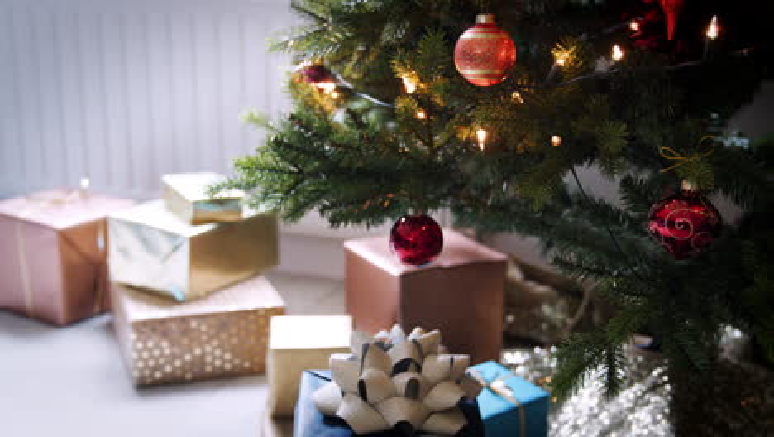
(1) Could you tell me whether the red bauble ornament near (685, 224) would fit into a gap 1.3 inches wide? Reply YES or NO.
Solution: NO.
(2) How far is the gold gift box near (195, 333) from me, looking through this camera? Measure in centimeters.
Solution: It's roughly 151.5 centimeters from the lens.
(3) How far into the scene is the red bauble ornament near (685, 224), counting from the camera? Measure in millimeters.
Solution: About 1082 millimeters from the camera.
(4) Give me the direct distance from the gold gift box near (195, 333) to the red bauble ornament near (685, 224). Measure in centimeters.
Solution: It's about 69.0 centimeters.
